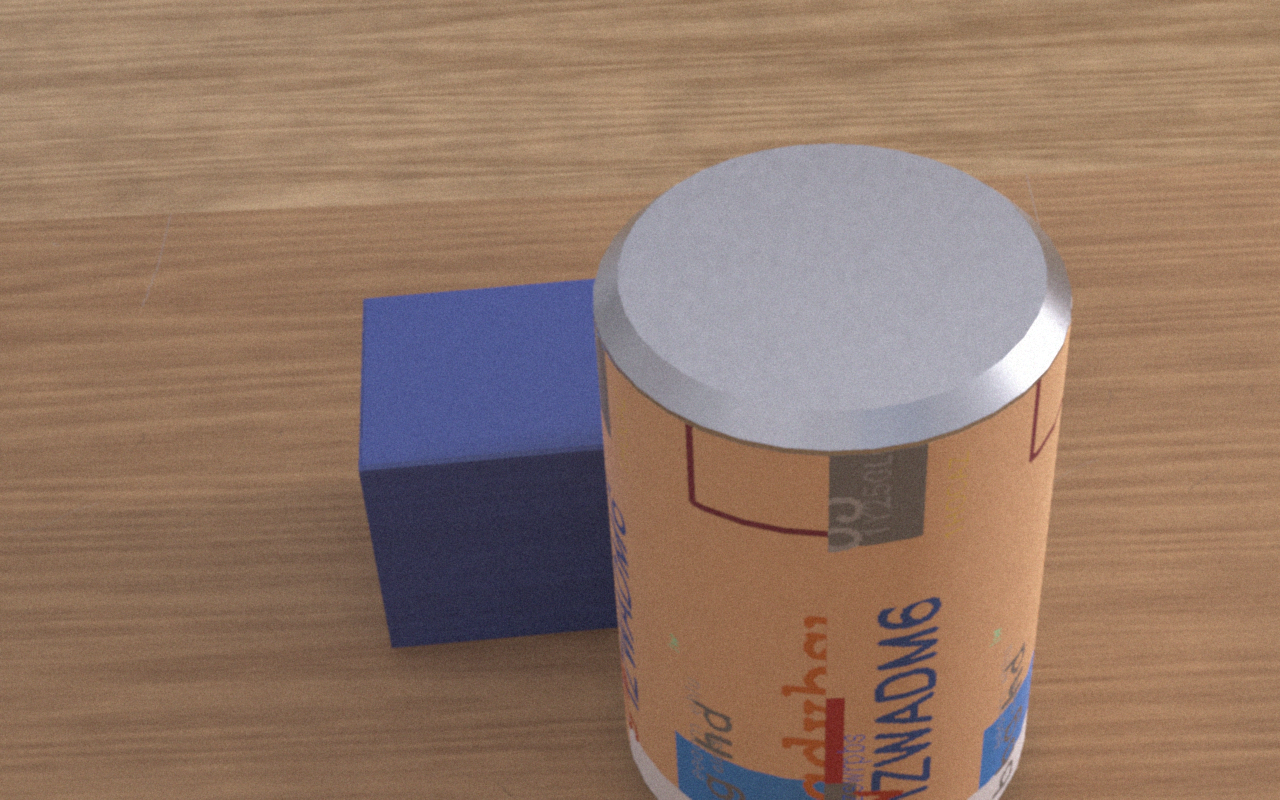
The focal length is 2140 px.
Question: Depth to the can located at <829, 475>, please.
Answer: Maybe 0.309m.

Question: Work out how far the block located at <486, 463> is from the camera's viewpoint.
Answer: Maybe 0.392m.

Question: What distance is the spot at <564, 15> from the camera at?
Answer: It's about 1.877m away.

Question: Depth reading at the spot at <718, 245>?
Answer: Roughly 0.336m from the viewpoint.

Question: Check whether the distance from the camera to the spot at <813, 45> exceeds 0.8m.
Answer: yes

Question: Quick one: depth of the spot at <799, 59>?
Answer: Estimated at 1.807m.

